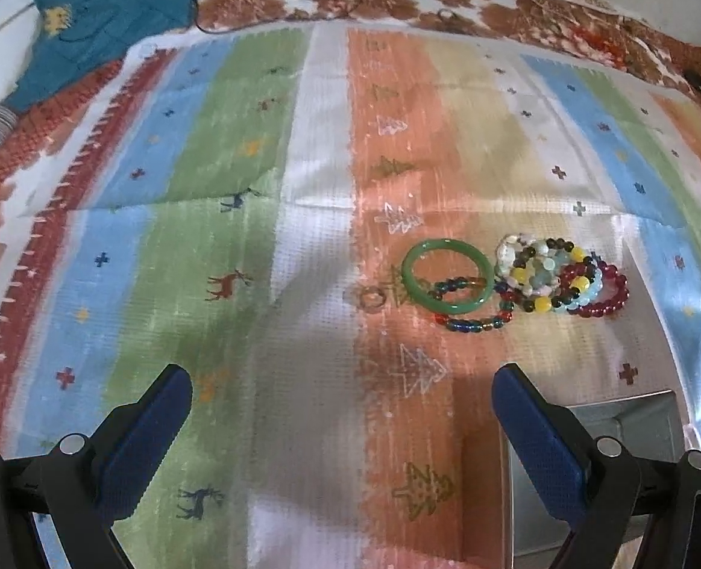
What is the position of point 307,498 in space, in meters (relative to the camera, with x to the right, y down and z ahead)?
(-0.025, 0.130, 0.196)

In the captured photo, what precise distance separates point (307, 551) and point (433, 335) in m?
0.171

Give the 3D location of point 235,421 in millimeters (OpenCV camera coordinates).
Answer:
(-74, 89, 220)

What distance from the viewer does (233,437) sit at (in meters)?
0.214

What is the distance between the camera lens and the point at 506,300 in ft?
0.919

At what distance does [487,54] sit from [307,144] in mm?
391

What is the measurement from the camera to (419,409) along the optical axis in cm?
23.3

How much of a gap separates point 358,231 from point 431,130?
167 millimetres

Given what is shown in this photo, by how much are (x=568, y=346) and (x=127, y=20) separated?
0.846 m

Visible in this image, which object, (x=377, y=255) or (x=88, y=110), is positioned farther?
(x=88, y=110)

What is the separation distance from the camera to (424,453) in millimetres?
218

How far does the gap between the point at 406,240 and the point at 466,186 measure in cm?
9.2

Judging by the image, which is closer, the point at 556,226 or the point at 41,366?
the point at 41,366

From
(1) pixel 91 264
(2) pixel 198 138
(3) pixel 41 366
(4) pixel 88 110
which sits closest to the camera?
(3) pixel 41 366

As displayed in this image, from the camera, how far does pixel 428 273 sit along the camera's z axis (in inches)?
11.43

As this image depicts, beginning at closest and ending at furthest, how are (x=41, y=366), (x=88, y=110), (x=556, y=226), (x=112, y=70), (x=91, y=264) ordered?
(x=41, y=366), (x=91, y=264), (x=556, y=226), (x=88, y=110), (x=112, y=70)

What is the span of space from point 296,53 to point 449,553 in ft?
1.949

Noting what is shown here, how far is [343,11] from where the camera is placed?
0.560 m

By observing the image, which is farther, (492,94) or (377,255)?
(492,94)

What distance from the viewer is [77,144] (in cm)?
37.6

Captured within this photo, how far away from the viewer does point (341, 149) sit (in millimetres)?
356

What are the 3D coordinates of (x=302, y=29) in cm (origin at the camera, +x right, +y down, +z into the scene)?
(-7.7, -42.2, 50.6)

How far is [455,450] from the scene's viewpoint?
0.722 ft
